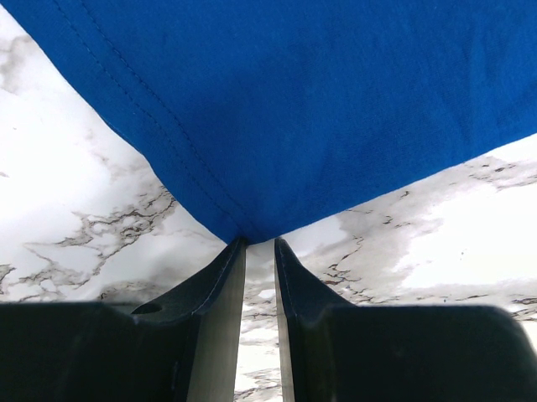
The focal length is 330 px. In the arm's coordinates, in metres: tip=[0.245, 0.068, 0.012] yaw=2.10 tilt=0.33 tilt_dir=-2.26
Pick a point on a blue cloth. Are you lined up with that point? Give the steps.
Blue cloth: pixel (278, 113)
Where the gripper would land: (257, 245)
Gap right in the image ≈ 0.010 m
Gap up in the image ≈ 0.060 m
Image right, in the arm's axes = (cos(yaw), sin(yaw)) = (cos(2.10), sin(2.10)) = (-0.505, 0.863)
Image up, in the arm's axes = (-sin(yaw), cos(yaw)) = (-0.863, -0.505)
Move = gap right * image right + gap up * image up = 0.010 * (-0.505, 0.863) + 0.060 * (-0.863, -0.505) = (-0.057, -0.022) m
New position = tip + move = (0.245, 0.068) + (-0.057, -0.022) = (0.188, 0.046) m
Length of the move = sqrt((-0.057)^2 + (-0.022)^2) = 0.061 m
Lined up (within 0.02 m)? 0.061 >= 0.02, so no
